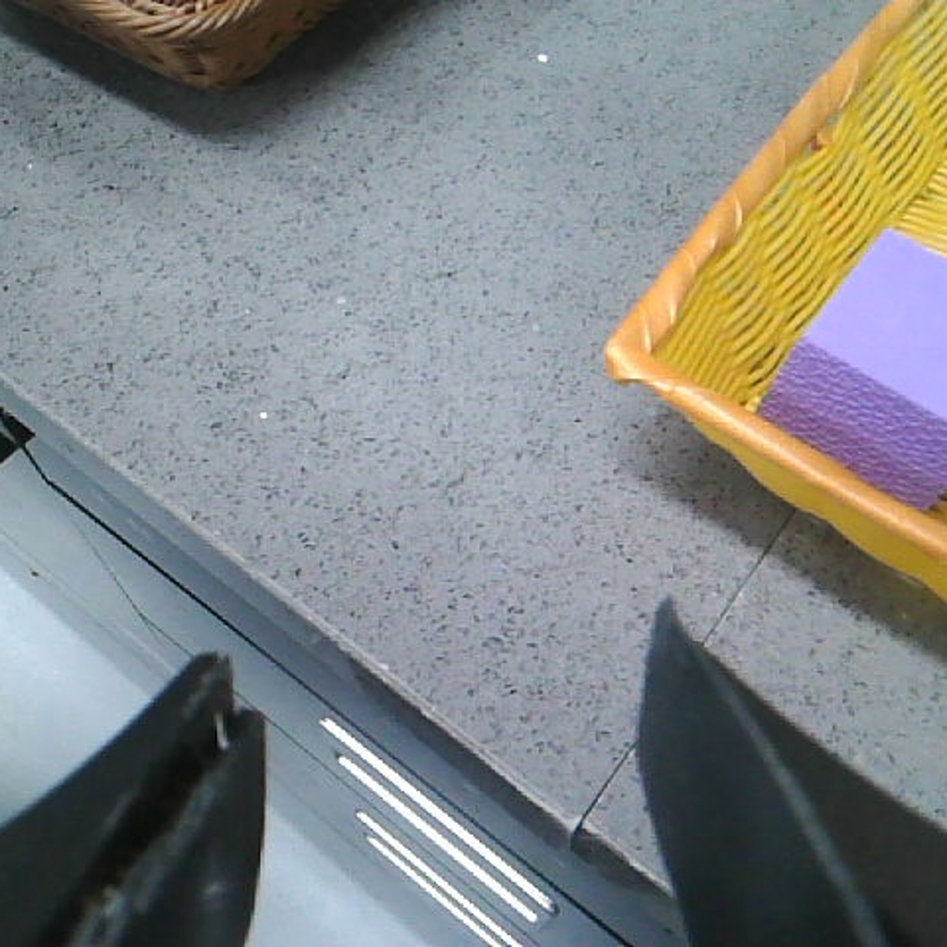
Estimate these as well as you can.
1. Would the yellow basket at (916, 139) remain out ahead of the end effector after it moves 610mm forward?
No
2. How much left-right adjustment before the fingers are lined up with the purple sponge block at (908, 375)? A rough figure will do. Reply in plain English.
Should be 135mm to the right.
3. Gripper needs to go left or right to reach the yellow basket at (916, 139)? Reply in plain English.
From what I can see, right.
